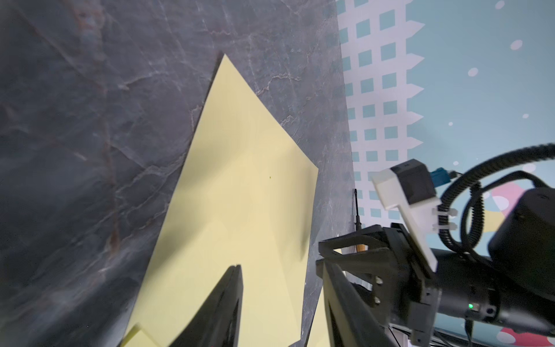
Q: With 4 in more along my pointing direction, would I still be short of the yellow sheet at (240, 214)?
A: No
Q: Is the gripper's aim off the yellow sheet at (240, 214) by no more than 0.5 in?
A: No
